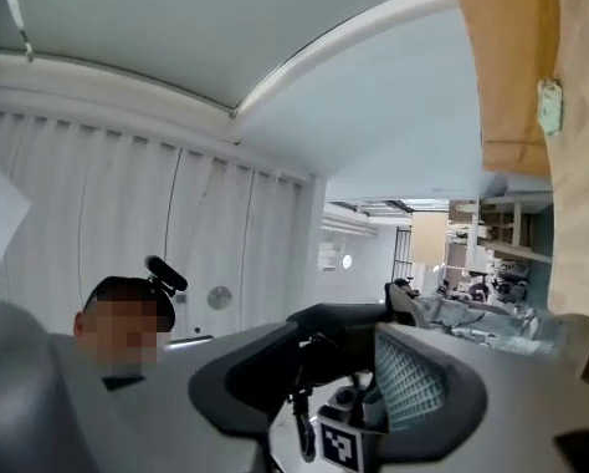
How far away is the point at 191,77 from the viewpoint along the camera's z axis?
3.138 ft

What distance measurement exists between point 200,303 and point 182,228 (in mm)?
682

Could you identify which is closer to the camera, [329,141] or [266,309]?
[329,141]

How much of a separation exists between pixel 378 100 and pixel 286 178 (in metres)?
1.414

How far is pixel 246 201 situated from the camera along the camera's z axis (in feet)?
6.127

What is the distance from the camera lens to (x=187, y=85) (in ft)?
3.377

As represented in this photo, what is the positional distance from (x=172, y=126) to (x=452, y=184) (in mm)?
2557

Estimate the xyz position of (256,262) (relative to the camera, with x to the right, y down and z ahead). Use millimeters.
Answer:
(-399, 265, 1987)

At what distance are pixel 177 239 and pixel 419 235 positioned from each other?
132.19 inches

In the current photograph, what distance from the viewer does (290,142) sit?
138.6 cm

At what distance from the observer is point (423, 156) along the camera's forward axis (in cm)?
111.2

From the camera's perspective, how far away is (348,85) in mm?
663

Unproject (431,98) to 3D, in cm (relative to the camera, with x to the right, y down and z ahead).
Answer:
(58.1, -62.2, 56.9)

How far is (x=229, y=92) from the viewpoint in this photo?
112.0 cm

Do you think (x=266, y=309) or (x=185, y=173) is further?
(x=266, y=309)

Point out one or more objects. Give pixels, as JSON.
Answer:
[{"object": "case", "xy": [551, 108]}]

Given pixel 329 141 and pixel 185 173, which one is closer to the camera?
pixel 329 141

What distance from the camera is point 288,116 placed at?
40.30 inches
